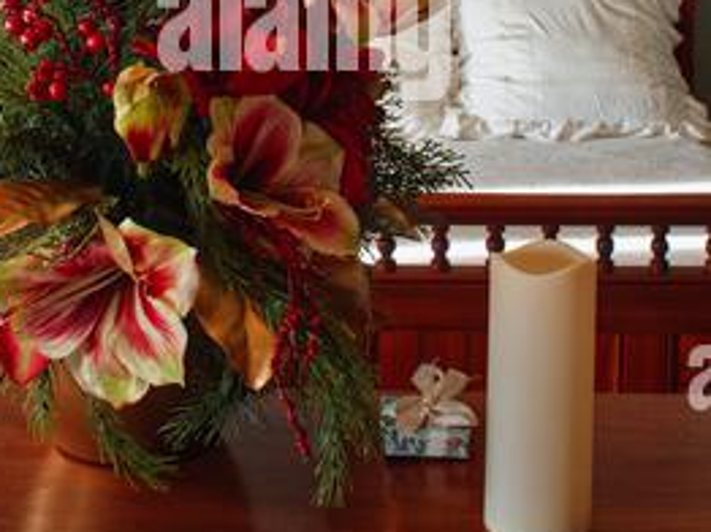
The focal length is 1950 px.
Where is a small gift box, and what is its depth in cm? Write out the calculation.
Pixel: (430, 416)
Edge pixels: (389, 457), (468, 378)
Span in the image = sqrt((468 - 389)^2 + (457 - 378)^2) = 112 px
Real span: about 8.9 cm
Distance = focal length * real span / span in the image = 1950 * 8.9 / 112 = 155.0 cm
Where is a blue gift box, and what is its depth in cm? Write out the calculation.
Pixel: (421, 438)
Edge pixels: (381, 424), (470, 449)
Span in the image = sqrt((470 - 381)^2 + (449 - 424)^2) = 92 px
Real span: about 7.3 cm
Distance = focal length * real span / span in the image = 1950 * 7.3 / 92 = 154.7 cm
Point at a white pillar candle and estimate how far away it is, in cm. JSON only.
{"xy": [541, 394], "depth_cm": 139.9}
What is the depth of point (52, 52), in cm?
137.3
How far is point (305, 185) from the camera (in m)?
1.359
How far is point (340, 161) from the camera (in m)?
1.373
